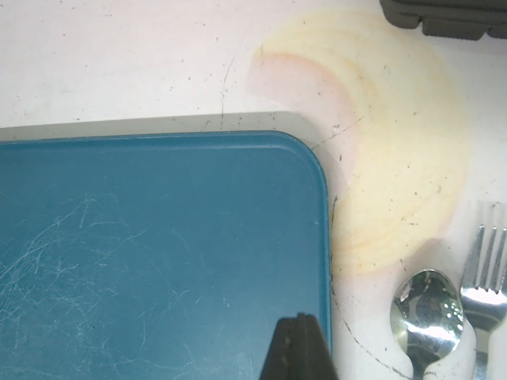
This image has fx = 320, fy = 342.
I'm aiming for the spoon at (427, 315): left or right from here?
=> right
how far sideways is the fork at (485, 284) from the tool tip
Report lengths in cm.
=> 10.0 right
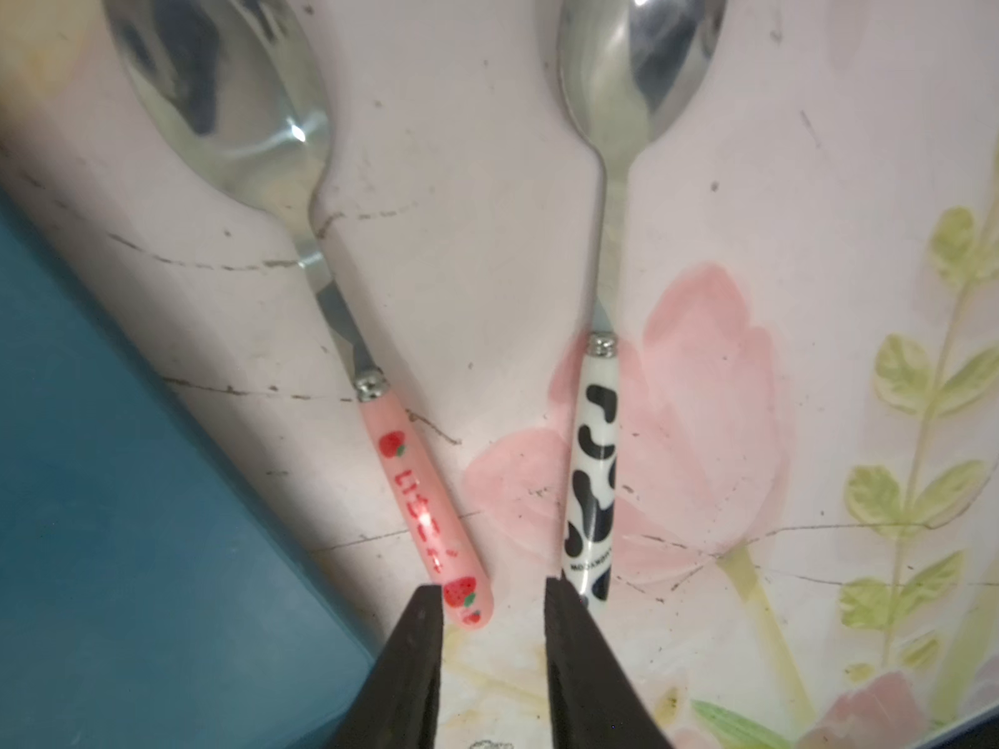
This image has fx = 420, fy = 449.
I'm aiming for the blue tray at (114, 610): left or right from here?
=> left
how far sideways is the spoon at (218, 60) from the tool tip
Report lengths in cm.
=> 5.3 left
